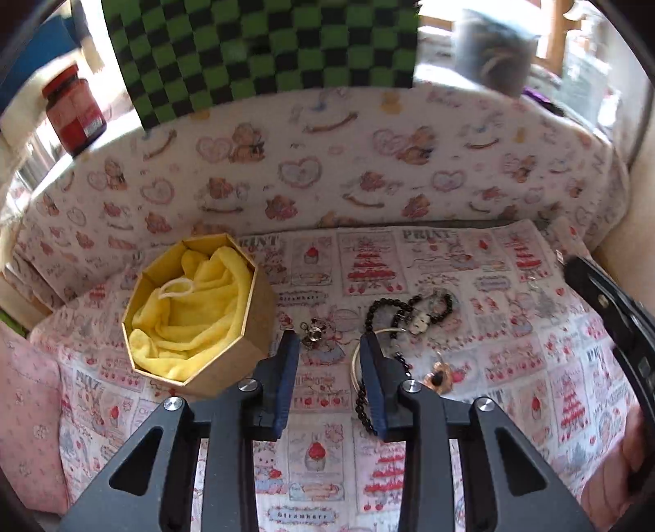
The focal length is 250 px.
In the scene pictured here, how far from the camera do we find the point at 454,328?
178 millimetres

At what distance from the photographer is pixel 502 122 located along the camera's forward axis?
0.146 meters

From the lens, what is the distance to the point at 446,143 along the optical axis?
6.69 inches

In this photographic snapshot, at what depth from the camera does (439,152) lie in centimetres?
17.8

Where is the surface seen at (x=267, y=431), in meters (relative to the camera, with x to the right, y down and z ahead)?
(-0.018, 0.048, 0.063)

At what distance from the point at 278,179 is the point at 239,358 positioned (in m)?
0.143

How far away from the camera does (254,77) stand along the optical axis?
0.104m

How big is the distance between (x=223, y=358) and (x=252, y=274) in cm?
6.0

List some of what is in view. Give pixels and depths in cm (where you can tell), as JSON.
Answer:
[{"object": "padded ledge", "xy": [328, 164], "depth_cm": 18.9}, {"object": "open octagonal cardboard box", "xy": [246, 352], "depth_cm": 14.7}, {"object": "thin gold hoop", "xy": [355, 360]}, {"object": "printed cloth", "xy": [471, 287], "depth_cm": 19.7}, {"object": "black bead bracelet", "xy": [383, 305]}, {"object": "small pale pendant", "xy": [418, 323], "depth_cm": 17.9}]

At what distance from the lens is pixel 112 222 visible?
20.0 centimetres

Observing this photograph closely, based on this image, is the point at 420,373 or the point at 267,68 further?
the point at 420,373

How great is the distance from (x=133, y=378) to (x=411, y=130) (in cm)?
31.5

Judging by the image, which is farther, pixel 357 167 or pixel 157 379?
pixel 357 167

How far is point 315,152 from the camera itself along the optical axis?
178mm

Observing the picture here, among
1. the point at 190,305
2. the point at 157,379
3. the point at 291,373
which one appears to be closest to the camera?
the point at 291,373

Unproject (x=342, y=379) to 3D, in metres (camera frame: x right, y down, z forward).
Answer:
(0.012, 0.074, 0.165)

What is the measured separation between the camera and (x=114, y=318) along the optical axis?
0.650 ft

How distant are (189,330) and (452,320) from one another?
209 mm
